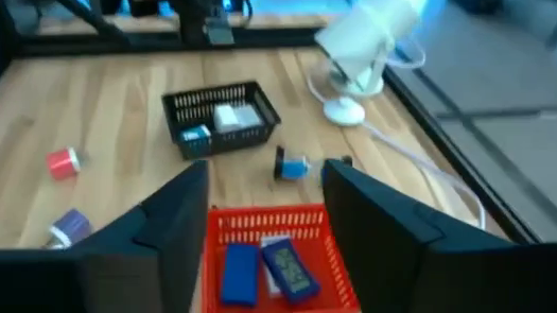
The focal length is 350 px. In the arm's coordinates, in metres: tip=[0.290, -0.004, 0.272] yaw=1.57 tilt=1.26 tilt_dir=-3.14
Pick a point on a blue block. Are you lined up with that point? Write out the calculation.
Blue block: pixel (239, 273)
Spot straight below the gripper: below the image
Error right in the image: about -0.014 m
Error up in the image: about 0.106 m
Image right, in the arm's axes = (cos(yaw), sin(yaw)) = (cos(1.57), sin(1.57)) = (0.001, 1.000)
Image up, in the arm's axes = (-sin(yaw), cos(yaw)) = (-1.000, 0.001)
Move = error right * image right + error up * image up = -0.014 * (0.001, 1.000) + 0.106 * (-1.000, 0.001) = (-0.106, -0.014) m
Goal = tip + move = (0.290, -0.004) + (-0.106, -0.014) = (0.184, -0.018) m
Length of the move = sqrt((-0.106)^2 + (-0.014)^2) = 0.107 m
Lined up (within 0.02 m)? 0.107 >= 0.02, so no
